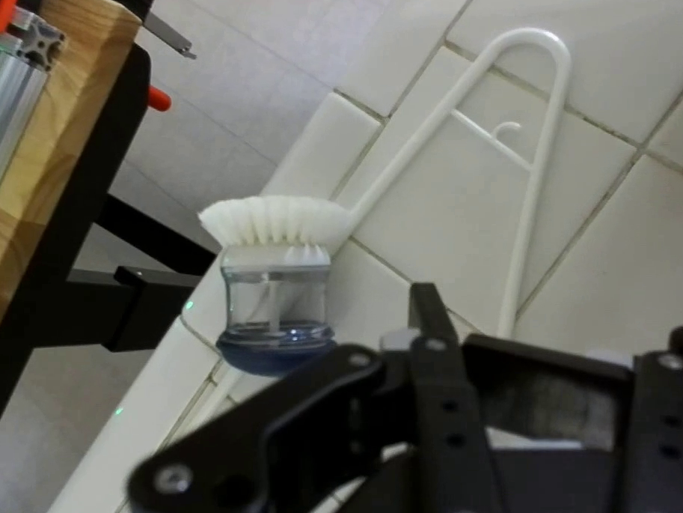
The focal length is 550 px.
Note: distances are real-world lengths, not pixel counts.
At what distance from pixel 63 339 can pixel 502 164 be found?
0.52m

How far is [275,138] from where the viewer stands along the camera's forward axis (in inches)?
52.43

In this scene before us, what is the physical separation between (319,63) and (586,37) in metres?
1.12

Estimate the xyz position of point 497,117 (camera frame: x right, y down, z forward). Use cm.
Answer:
(7.8, -6.9, 27.4)

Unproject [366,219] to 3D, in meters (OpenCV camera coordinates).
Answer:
(0.013, -0.019, 0.289)

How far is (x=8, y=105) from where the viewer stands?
45.6 cm

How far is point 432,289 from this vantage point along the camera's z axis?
0.544 feet

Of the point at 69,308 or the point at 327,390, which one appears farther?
the point at 69,308

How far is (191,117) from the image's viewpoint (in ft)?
4.62

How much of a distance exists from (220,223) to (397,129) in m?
0.11

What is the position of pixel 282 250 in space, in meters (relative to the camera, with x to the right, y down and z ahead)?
(-0.026, -0.003, 0.244)

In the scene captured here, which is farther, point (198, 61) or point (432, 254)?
point (198, 61)

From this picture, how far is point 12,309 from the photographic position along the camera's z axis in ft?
1.63

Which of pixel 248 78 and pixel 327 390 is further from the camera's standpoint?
pixel 248 78

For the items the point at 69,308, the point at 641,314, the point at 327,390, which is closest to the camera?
the point at 327,390

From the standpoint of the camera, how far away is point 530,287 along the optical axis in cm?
26.1

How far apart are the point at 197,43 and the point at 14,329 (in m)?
1.10

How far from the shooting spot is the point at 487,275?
26.8cm

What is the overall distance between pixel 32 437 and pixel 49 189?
1266 mm

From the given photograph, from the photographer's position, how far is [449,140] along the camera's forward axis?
28.0 cm

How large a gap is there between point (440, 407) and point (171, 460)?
47mm

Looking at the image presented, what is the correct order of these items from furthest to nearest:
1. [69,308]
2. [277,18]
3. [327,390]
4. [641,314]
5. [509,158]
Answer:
[277,18] > [69,308] > [509,158] > [641,314] > [327,390]

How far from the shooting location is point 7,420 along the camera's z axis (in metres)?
1.49
